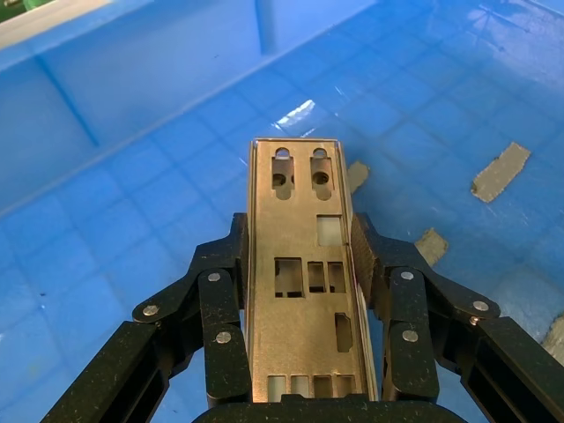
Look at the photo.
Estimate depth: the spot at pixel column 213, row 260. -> approx. 12.9 cm
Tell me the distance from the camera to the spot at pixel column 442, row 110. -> approx. 23.6 cm
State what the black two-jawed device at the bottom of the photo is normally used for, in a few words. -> Gripping and holding objects
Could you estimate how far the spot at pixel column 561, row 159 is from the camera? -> approx. 21.3 cm
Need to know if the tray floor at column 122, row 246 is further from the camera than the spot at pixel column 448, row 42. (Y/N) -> N
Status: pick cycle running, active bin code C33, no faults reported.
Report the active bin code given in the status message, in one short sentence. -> The active bin code is C33.
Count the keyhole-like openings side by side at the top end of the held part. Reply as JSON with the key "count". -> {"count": 2}
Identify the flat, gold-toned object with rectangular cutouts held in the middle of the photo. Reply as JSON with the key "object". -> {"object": "metal plate with cutouts"}
